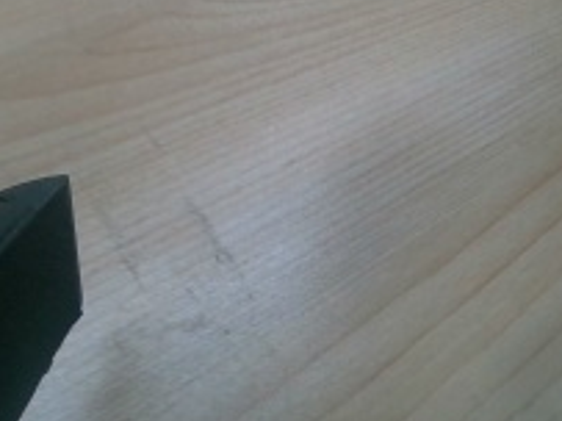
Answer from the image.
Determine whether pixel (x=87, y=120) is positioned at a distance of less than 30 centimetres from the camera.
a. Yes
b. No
a.
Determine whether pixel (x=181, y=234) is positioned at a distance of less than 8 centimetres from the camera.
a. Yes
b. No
b.
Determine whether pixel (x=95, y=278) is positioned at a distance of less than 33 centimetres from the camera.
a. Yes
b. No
a.
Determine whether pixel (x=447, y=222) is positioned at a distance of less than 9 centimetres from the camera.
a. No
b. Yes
a.
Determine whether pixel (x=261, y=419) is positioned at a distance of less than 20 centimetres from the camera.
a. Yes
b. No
a.
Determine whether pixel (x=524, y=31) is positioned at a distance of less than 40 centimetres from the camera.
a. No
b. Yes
b.
